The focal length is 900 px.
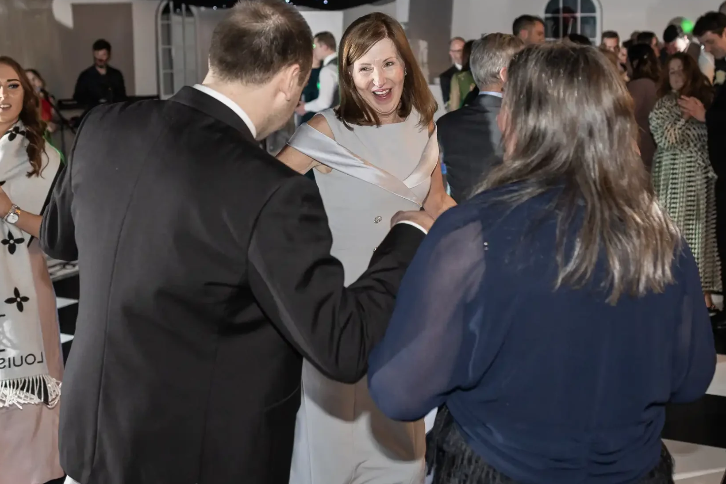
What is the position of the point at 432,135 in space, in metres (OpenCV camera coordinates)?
(0.19, -0.29, 2.43)

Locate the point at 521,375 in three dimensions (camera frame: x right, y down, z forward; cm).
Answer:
(22, 18, 123)

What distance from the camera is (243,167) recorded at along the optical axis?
130cm

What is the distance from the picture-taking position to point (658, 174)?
454cm

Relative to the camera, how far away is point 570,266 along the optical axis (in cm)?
116

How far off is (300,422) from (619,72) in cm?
126

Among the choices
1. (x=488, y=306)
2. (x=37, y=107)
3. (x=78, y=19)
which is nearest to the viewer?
(x=488, y=306)

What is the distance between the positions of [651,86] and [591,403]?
3.99 metres

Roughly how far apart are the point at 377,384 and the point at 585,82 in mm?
506

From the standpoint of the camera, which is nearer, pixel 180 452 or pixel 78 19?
pixel 180 452

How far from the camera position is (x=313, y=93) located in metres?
7.85

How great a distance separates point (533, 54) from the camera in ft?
4.08

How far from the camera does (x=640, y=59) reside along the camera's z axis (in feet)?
16.7

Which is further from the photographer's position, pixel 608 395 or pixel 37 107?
pixel 37 107

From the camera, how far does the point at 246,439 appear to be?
1.40 meters

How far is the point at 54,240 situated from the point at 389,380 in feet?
2.35

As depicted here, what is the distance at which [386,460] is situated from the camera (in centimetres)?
222

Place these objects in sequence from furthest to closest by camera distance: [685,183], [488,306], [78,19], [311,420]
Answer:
[78,19]
[685,183]
[311,420]
[488,306]

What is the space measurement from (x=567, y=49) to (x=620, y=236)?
10.6 inches

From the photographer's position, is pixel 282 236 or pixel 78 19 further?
pixel 78 19

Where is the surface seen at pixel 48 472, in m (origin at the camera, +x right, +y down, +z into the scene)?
(-0.90, 0.66, 2.57)

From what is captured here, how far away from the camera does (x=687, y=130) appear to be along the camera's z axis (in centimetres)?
442

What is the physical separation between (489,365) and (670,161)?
3.58 meters
